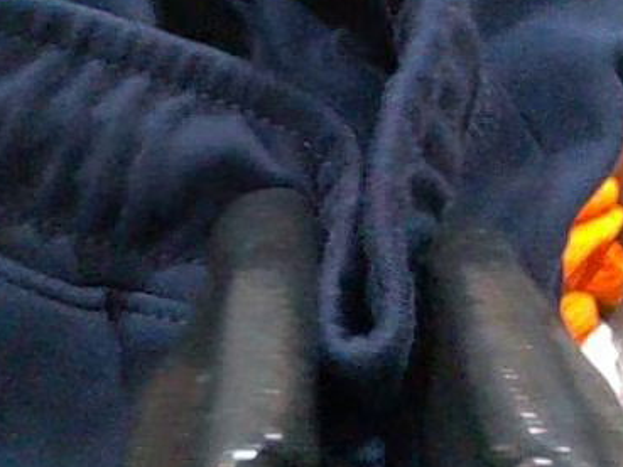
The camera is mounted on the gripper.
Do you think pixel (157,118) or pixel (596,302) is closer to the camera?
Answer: pixel (157,118)
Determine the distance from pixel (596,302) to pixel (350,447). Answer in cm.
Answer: around 22.0 cm
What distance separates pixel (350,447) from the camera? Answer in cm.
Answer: around 7.4 cm
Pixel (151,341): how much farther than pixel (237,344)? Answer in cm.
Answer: around 4.7 cm
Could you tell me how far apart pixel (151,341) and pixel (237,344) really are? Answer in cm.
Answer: around 5.1 cm
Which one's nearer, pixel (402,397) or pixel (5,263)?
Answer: pixel (402,397)
